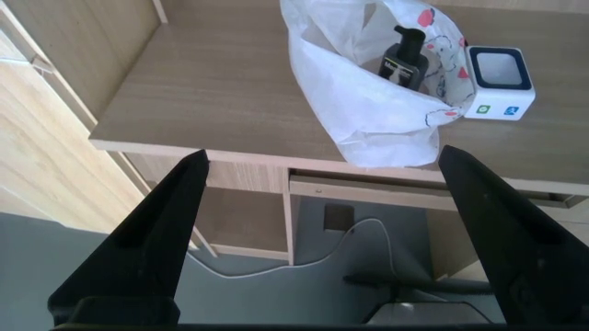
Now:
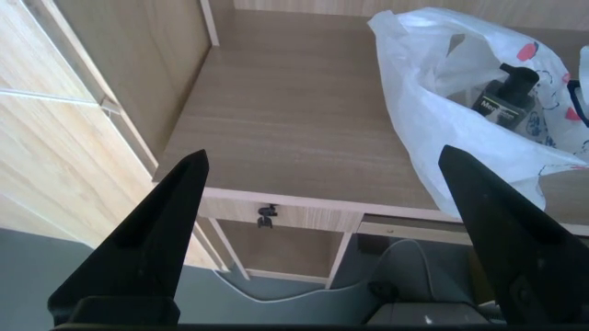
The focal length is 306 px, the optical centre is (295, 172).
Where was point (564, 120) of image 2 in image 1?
[457, 79]
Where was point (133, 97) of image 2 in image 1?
[69, 60]
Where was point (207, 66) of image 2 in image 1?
[154, 41]
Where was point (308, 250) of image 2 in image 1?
[271, 227]
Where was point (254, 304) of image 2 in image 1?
[220, 279]
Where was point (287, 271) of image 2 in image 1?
[250, 246]
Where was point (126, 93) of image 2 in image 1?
[59, 55]
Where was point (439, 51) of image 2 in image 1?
[354, 20]
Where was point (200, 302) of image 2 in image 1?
hidden
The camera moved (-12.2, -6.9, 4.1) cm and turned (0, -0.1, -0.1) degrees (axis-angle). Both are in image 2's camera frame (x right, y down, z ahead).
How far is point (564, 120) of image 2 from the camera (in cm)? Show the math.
In image 1: (457, 79)
Lens distortion: small
With the camera's turn undone = (457, 79) rotated by (0, 0.1, 0.1) degrees = (458, 79)
Parallax in x = 458 − 564 = -106 px
Pixels from centre = 458 − 295 = 163 px
Depth = (focal length × move right − pixels from centre × move ahead) ÷ parallax = (306 × (-12.2) − 163 × 4.1) ÷ (-106) = (-3733.2 − 668.3) ÷ (-106) = -4401.5 ÷ (-106) = 41.5 cm
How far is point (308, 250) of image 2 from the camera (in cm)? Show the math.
In image 1: (271, 227)
Lens distortion: small
With the camera's turn undone = (271, 227) rotated by (0, 0.1, 0.1) degrees = (271, 227)
Parallax in x = 271 − 308 = -37 px
Pixels from centre = 271 − 295 = -24 px
Depth = (focal length × move right − pixels from centre × move ahead) ÷ parallax = (306 × (-12.2) − (-24) × 4.1) ÷ (-37) = (-3733.2 − (-98.4)) ÷ (-37) = -3634.8 ÷ (-37) = 98.2 cm
